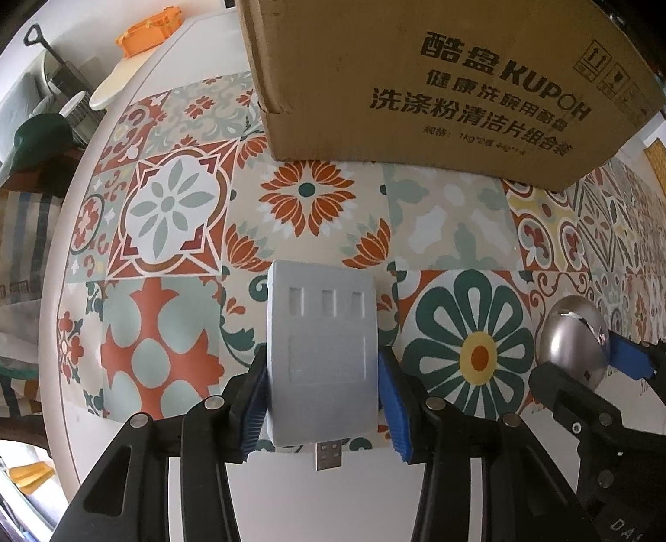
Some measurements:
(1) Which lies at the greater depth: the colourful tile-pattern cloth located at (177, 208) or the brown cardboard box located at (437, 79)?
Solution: That's the colourful tile-pattern cloth.
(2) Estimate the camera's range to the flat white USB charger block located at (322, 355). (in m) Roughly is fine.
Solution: Roughly 0.10 m from the viewpoint.
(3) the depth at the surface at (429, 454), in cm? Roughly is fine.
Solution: 6 cm or so.
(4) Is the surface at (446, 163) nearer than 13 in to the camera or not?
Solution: yes
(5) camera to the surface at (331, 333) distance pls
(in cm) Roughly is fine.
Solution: Depth: 11 cm.
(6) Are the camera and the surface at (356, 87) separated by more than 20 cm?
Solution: no
